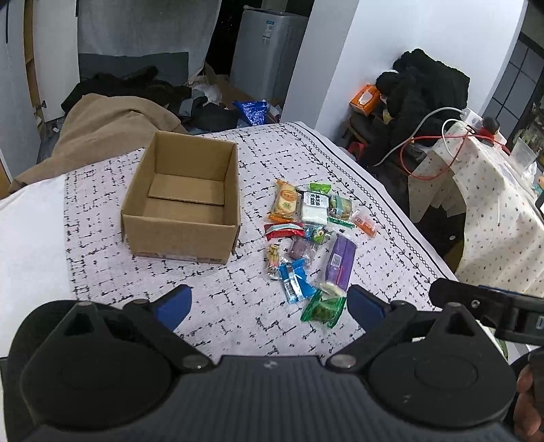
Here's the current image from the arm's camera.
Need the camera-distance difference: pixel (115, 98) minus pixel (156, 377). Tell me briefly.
Seen from the camera, pixel (115, 98) lies further off than pixel (156, 377) by about 70.4 centimeters.
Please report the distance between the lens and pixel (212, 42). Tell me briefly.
Pixel (212, 42) appears at a camera distance of 158.1 centimeters.
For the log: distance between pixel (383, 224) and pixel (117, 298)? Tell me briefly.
As the crow flies, pixel (383, 224) to pixel (117, 298) is 51.1 centimeters.
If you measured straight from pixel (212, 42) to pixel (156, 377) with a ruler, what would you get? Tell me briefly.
The direct distance between pixel (212, 42) and pixel (156, 377) works out to 217.1 centimeters.
